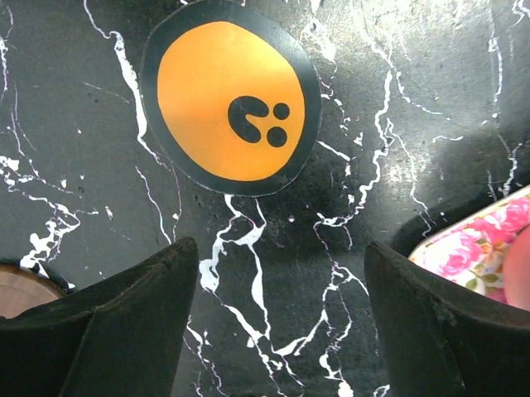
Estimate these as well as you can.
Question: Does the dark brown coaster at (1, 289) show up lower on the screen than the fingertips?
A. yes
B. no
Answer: A. yes

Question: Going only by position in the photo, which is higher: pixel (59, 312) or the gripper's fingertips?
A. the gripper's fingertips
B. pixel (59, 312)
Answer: A. the gripper's fingertips

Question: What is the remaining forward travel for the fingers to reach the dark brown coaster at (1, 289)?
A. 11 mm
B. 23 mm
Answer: A. 11 mm

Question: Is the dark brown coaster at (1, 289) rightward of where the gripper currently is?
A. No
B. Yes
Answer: A. No

